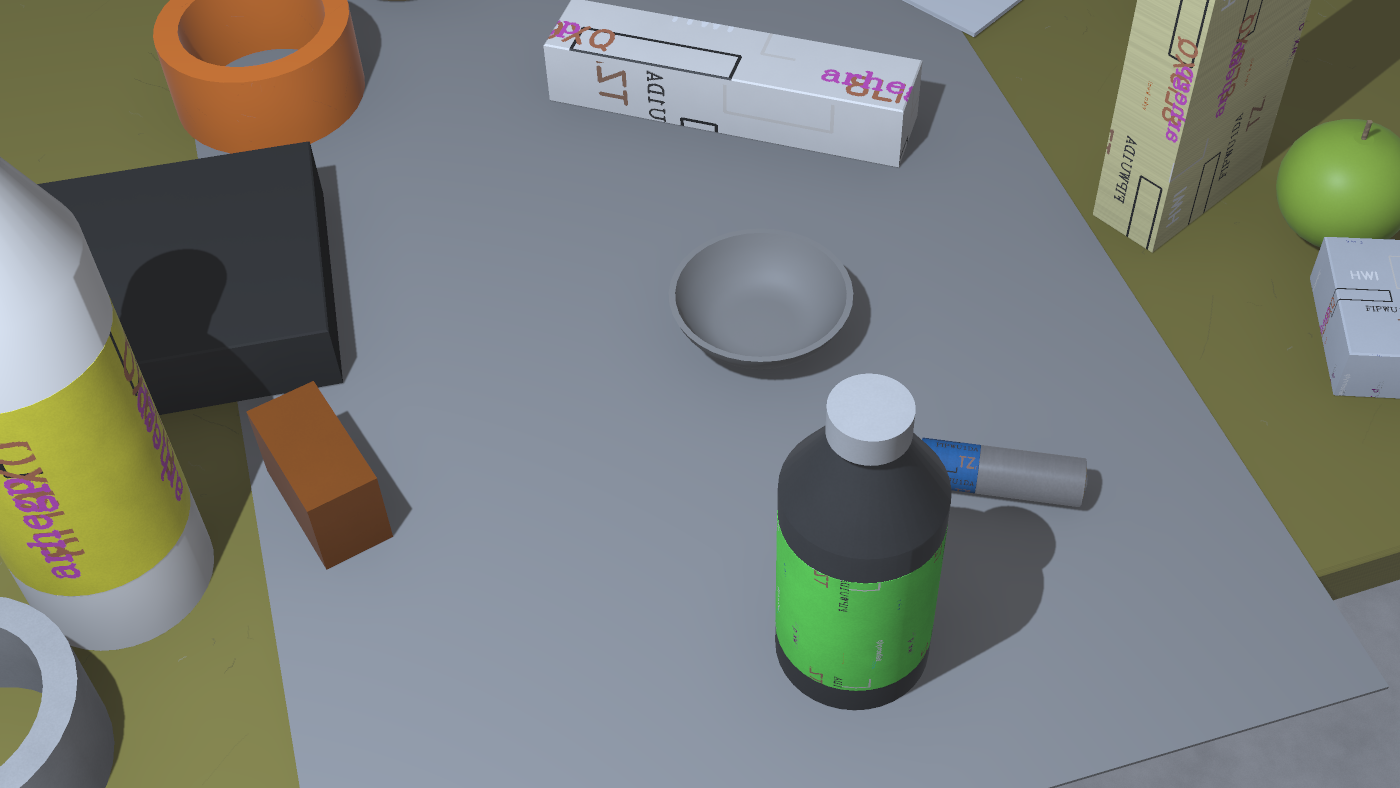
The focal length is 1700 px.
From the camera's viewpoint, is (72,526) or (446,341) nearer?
(72,526)

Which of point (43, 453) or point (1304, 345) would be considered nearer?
point (43, 453)

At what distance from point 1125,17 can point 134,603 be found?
61.1cm

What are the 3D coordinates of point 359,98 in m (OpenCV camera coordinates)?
(-0.183, -0.159, 0.912)

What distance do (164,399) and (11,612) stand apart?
0.143m

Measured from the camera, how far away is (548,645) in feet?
2.260

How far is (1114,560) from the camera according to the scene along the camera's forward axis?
70.9 centimetres

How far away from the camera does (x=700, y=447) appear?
753 mm

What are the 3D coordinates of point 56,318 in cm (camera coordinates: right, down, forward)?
(-21.6, -2.5, 57.0)

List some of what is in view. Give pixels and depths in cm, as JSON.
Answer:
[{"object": "bottle", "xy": [859, 549], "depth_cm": 58.7}]

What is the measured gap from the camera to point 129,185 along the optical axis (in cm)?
82.0

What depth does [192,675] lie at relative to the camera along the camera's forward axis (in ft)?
2.250

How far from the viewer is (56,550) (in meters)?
0.641

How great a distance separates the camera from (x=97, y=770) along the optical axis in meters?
0.646

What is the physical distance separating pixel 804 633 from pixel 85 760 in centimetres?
27.3

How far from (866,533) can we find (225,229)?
1.228ft

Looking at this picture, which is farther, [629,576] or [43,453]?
[629,576]

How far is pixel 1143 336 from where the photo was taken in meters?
0.790
